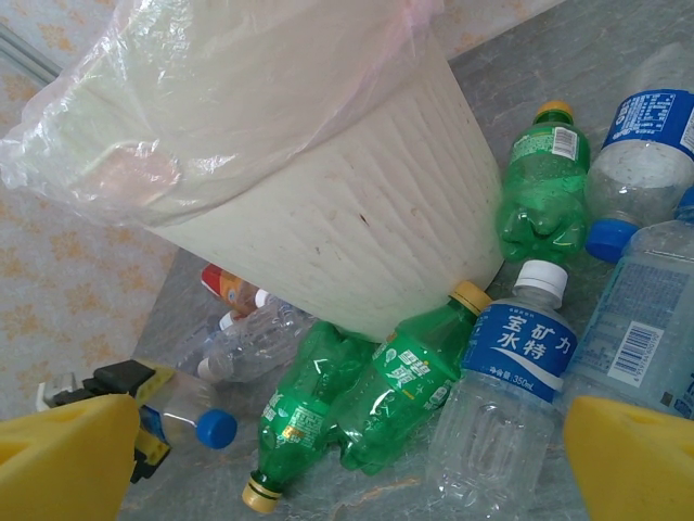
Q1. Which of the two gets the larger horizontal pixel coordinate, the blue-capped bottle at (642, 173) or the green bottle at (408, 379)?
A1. the blue-capped bottle

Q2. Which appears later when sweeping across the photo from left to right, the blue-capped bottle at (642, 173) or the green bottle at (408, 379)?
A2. the blue-capped bottle

